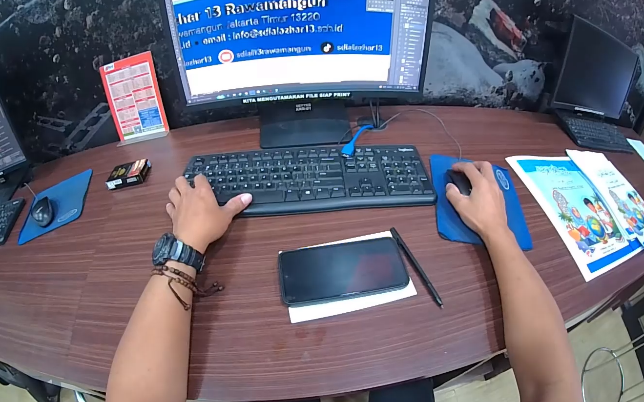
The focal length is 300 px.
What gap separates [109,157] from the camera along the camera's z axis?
23.87 inches

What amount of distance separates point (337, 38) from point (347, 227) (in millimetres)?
350

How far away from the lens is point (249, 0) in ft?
1.42

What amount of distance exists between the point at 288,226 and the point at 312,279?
10.4cm

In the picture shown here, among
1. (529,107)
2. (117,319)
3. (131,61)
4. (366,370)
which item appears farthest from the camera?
(529,107)

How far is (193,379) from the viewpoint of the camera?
283 mm

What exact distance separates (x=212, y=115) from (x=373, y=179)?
45.0cm

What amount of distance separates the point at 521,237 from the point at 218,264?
47.7 centimetres

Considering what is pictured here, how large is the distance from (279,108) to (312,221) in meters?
0.37

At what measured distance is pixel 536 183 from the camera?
51.0 cm

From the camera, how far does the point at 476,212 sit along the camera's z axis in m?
0.40

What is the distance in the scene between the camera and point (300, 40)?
0.50 m

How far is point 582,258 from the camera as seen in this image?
1.232 feet

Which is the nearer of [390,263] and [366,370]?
[366,370]

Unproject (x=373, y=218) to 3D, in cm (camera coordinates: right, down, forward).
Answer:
(7.7, 2.6, 44.6)

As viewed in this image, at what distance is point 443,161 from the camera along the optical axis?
21.44 inches

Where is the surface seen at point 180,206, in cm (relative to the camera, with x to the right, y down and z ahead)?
(-19.6, 0.6, 38.6)

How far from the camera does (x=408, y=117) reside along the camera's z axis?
655 millimetres

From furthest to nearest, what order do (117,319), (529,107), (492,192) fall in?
(529,107) → (492,192) → (117,319)

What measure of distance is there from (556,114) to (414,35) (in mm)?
602

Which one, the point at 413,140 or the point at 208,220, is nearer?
the point at 208,220

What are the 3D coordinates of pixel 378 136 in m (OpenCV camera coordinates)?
(0.116, -0.133, 0.605)

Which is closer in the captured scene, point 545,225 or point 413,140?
point 545,225
